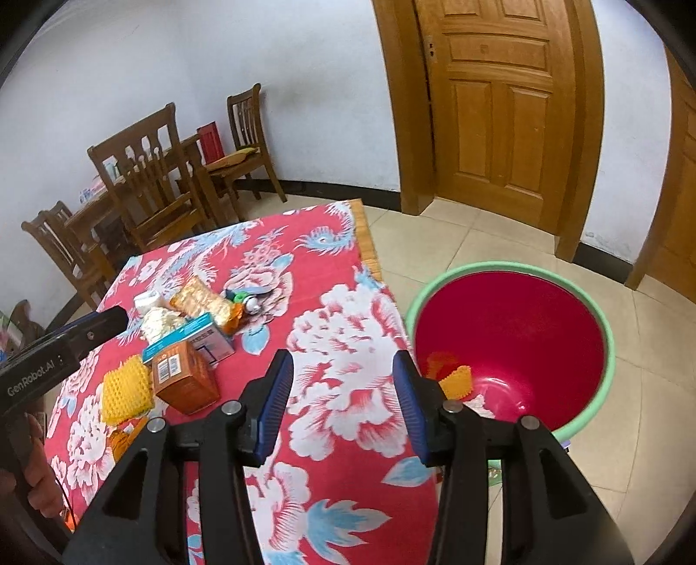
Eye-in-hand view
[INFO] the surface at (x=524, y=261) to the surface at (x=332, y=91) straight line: 131 cm
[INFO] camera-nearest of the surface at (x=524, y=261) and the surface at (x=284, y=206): the surface at (x=524, y=261)
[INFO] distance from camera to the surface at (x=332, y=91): 117 cm
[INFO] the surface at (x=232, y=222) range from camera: 169 cm
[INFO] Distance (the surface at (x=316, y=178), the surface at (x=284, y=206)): 31 cm
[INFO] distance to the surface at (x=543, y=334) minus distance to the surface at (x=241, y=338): 4 cm
